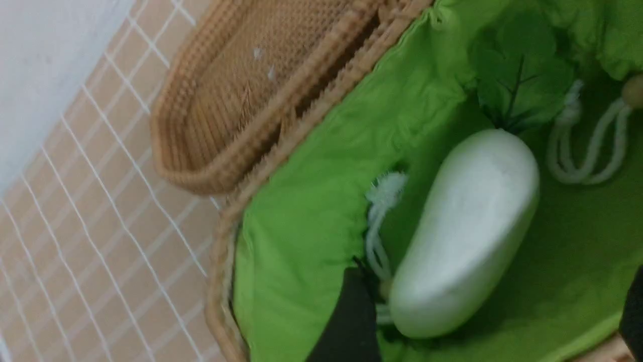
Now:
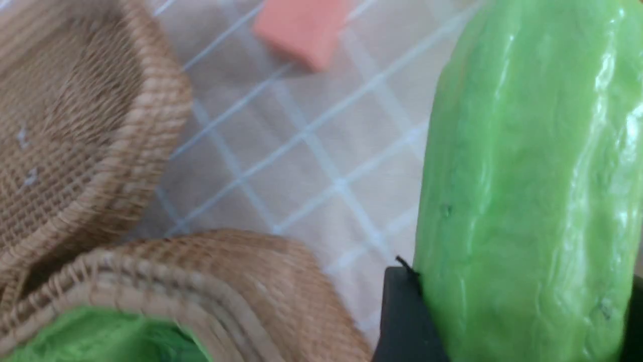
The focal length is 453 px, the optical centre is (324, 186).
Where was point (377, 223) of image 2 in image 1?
out of view
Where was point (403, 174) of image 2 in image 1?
out of view
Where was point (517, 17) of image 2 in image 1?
out of view
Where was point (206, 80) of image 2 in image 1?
out of view
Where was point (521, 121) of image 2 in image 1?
out of view
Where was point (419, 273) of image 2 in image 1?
on the gripper
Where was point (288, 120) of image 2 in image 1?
out of view
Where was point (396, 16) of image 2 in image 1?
out of view
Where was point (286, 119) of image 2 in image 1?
out of view
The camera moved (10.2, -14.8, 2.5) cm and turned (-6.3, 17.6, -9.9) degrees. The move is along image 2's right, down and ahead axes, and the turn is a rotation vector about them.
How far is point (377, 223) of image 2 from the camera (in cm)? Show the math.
In image 1: out of view, so can't triangulate
Depth ≈ 25.1 cm
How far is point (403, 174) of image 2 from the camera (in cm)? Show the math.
In image 1: out of view, so can't triangulate
Depth ≈ 24.7 cm
